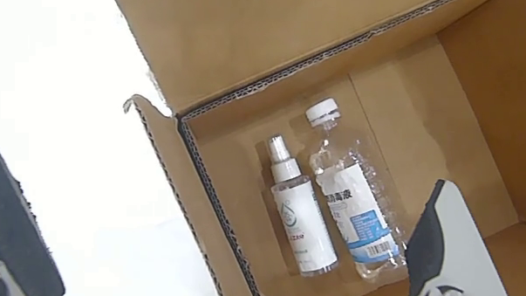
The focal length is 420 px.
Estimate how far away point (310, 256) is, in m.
0.400
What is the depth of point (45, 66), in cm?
43.6
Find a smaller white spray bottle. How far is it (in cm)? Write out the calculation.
Pixel: (302, 215)
Edges: (273, 136), (320, 271)
Span in the image = √((320 − 273)² + (271 − 136)²) = 143 px
Real span ≈ 13.8 cm
Depth = focal length × real span ÷ span in the image = 420 × 13.8 ÷ 143 = 40.5 cm
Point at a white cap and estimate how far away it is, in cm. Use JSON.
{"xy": [322, 111], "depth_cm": 39.8}
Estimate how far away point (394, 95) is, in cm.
44.1
